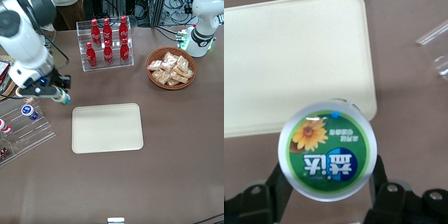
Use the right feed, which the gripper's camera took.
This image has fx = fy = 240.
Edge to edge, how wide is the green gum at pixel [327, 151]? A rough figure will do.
Around 5 cm.
